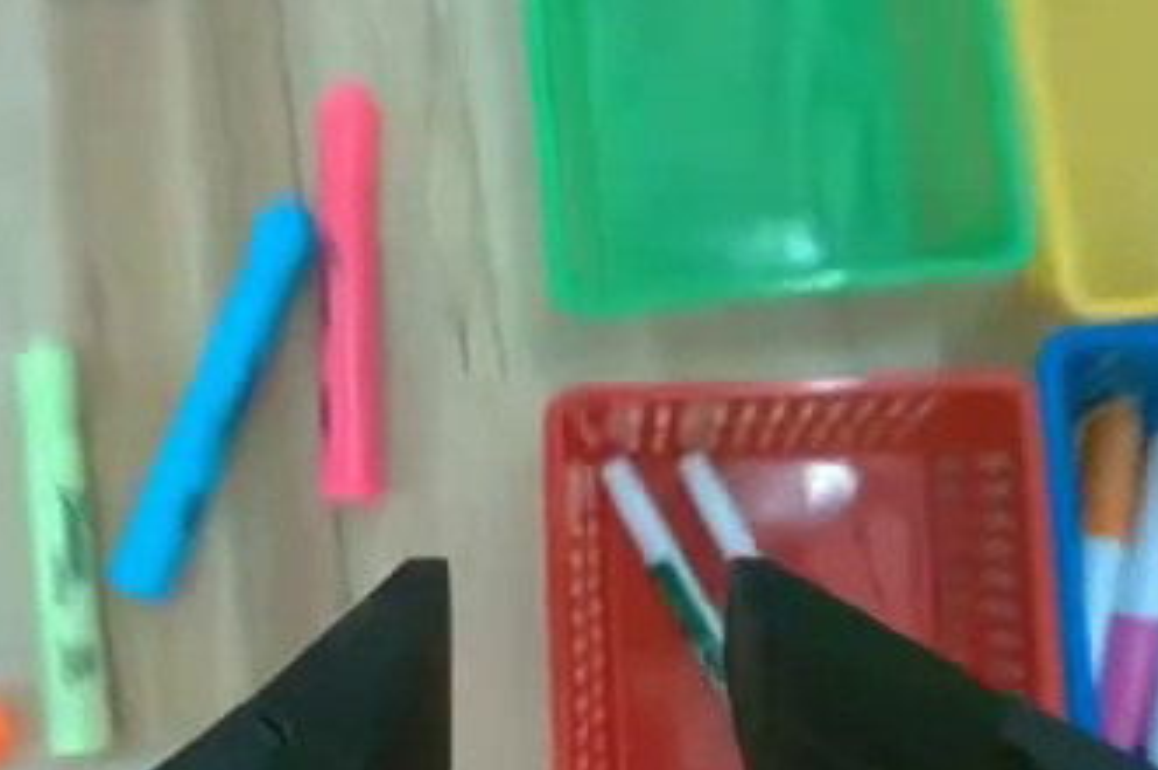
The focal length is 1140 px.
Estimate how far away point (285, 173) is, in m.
0.342
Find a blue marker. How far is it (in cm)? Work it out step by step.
Location: (285, 236)
Opposite edges: (132, 593), (301, 204)
Size in the image = sqrt((301 - 132)^2 + (593 - 204)^2) = 424 px
Actual size ≈ 12.0 cm
Distance = focal length * actual size / size in the image = 1140 * 12.0 / 424 = 32.3 cm
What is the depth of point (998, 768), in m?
0.065
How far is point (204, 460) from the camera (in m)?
0.322
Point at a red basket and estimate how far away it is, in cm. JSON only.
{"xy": [932, 551], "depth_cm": 30.5}
